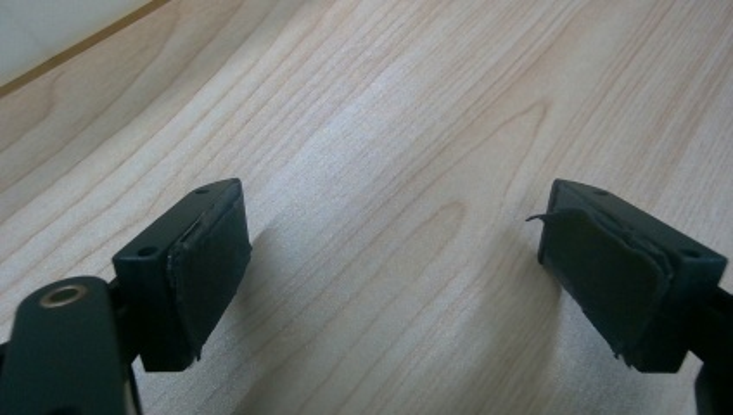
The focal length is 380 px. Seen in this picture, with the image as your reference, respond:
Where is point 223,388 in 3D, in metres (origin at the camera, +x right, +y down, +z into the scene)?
(-0.034, 0.043, 0.088)

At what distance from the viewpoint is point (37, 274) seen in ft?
0.326

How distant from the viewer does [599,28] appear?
138 mm

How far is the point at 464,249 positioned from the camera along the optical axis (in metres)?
0.102

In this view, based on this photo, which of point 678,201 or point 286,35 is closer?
point 678,201

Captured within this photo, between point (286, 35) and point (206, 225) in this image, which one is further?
point (286, 35)

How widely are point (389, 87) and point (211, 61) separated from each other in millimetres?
63

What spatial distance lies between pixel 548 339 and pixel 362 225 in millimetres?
56

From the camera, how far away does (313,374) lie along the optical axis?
0.294ft

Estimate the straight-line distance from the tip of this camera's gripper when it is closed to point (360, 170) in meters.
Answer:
0.018

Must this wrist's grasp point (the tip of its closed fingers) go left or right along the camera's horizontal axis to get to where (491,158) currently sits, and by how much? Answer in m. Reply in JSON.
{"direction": "right", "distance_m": 0.028}

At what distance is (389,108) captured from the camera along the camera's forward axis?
122mm

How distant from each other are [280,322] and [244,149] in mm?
54

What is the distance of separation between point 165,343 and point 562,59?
0.145 metres

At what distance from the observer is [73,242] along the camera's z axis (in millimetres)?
103

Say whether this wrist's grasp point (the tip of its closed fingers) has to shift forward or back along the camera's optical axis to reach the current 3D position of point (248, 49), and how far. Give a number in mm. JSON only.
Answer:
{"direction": "forward", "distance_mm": 21}

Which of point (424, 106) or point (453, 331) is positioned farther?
point (424, 106)

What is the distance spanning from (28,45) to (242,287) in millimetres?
108

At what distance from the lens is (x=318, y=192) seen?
0.110 metres

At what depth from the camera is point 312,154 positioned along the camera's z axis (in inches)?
4.52

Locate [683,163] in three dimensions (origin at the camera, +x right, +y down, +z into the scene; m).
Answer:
(0.097, -0.014, 0.114)

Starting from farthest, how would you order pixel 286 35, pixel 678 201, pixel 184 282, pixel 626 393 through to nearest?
pixel 286 35
pixel 678 201
pixel 626 393
pixel 184 282

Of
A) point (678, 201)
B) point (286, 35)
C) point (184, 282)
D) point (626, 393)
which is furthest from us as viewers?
point (286, 35)

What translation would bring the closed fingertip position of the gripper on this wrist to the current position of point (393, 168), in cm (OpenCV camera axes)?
(-0.2, -1.4, 0.1)

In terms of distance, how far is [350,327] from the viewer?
9.4cm

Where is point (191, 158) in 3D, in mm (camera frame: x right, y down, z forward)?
(-54, -15, 114)

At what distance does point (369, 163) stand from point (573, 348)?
0.239ft
